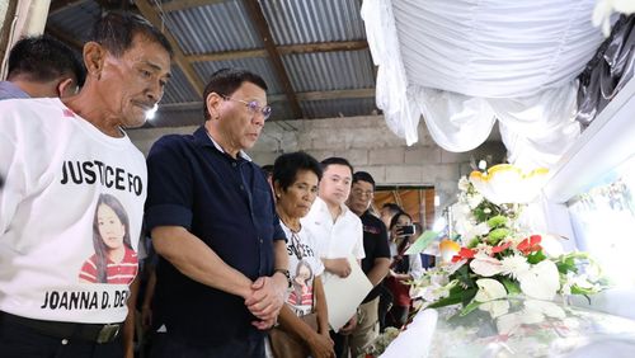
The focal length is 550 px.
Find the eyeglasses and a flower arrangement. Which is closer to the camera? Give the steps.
Eyeglasses: pixel (254, 107), depth ≈ 172.0 cm
Flower arrangement: pixel (501, 260), depth ≈ 143.1 cm
Depths: 143.1 < 172.0
Answer: flower arrangement
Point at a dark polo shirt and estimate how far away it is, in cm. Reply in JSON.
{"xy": [219, 224], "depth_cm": 156.8}
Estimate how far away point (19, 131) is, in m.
1.12
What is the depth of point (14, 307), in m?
1.11
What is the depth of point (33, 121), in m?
1.15
